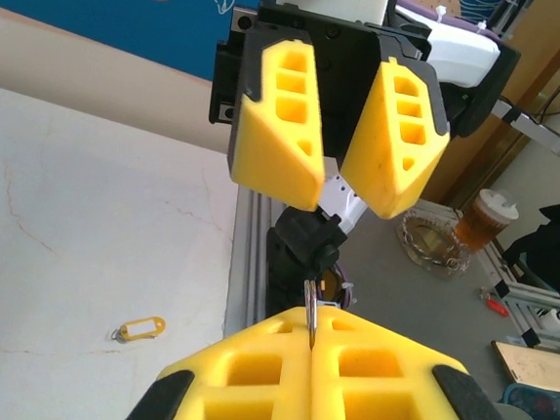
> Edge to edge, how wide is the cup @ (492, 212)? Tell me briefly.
The width of the cup @ (492, 212) is 8.0 cm.
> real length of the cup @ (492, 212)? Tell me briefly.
The maximum extent of the cup @ (492, 212) is roughly 14.0 cm.
